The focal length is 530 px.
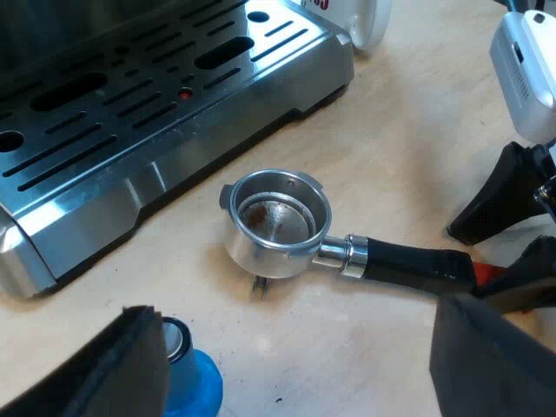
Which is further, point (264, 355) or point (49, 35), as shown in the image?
point (49, 35)

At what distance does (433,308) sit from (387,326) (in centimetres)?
3.5

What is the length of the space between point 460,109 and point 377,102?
7.4 centimetres

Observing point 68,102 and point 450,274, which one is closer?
point 450,274

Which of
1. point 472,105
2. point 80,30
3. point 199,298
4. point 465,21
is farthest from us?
point 465,21

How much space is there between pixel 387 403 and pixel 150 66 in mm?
278

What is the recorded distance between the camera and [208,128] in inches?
14.03

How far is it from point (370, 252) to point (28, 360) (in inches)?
8.08

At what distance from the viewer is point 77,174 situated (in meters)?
0.311

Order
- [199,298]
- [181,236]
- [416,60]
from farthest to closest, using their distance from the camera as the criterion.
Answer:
[416,60] → [181,236] → [199,298]

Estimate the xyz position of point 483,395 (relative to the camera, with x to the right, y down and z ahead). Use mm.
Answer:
(35, 31, 94)

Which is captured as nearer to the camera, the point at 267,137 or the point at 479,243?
the point at 479,243

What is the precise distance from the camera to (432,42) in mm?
542

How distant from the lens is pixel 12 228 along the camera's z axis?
28.4 centimetres

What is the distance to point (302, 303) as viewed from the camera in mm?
334

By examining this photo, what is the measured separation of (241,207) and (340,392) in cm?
11.9

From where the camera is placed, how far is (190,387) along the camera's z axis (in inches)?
10.24

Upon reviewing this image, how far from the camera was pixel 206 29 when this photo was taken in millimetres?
419

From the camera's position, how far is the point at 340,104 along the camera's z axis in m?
0.466

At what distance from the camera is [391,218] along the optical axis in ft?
1.266

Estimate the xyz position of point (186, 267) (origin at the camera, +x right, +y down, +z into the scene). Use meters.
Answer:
(-0.064, 0.030, 0.343)

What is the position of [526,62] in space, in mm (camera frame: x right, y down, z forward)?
(127, -84, 278)

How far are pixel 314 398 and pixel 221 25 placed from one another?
29.4cm
